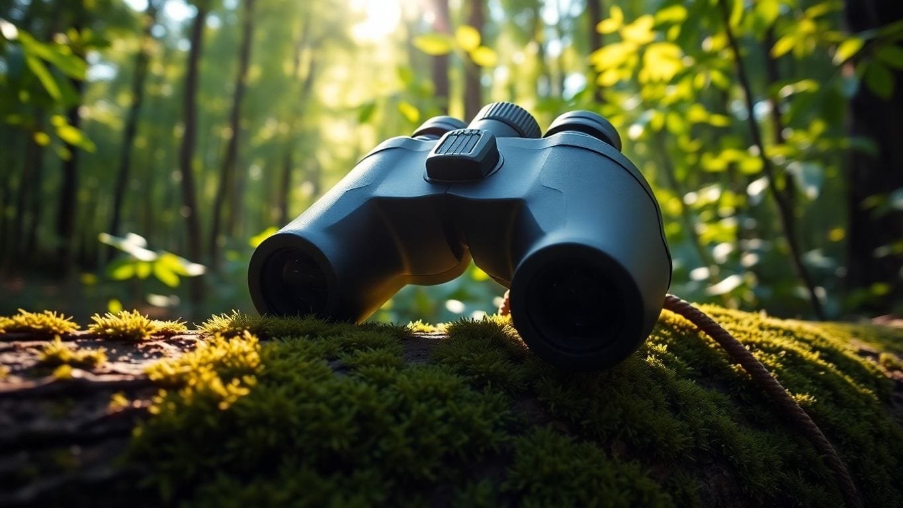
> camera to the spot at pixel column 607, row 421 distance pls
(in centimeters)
23.8 cm
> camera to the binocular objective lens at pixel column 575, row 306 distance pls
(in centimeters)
23.9 cm
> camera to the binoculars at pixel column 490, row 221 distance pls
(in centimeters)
27.9 cm
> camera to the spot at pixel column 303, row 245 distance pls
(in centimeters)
27.6 cm
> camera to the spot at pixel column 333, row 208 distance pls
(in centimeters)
29.4 cm
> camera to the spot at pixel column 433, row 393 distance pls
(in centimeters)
22.5 cm
